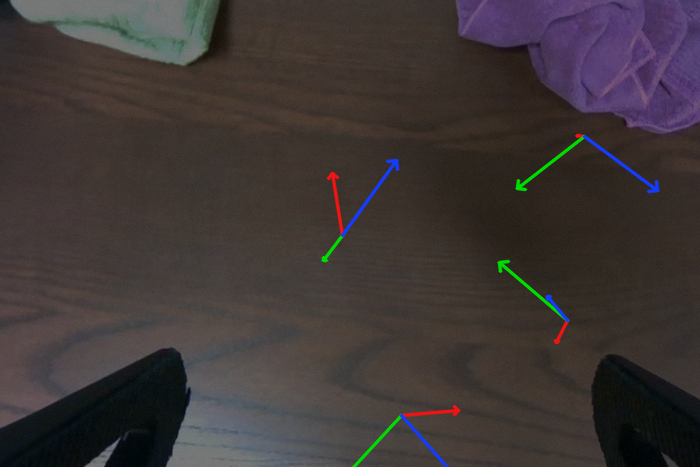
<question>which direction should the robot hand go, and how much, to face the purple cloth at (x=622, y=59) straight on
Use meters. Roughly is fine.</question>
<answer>0.22 meters to the right and 0.06 meters up.</answer>
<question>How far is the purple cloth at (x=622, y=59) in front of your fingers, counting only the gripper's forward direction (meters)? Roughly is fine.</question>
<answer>0.36 meters.</answer>
